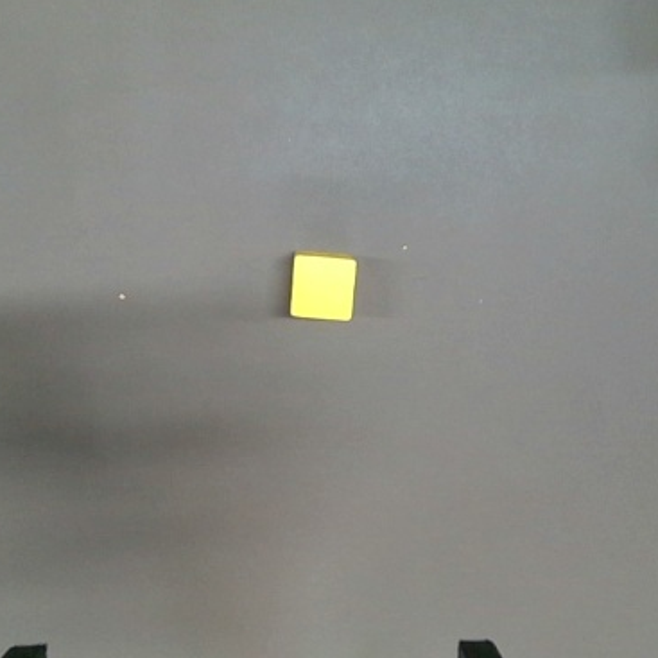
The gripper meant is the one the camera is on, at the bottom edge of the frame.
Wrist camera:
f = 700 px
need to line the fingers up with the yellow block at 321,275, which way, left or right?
right
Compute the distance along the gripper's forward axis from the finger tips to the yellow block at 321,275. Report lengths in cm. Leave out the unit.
41.2
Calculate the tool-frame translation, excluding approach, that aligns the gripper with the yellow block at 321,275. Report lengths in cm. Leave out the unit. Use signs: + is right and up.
[3.2, 11.6]
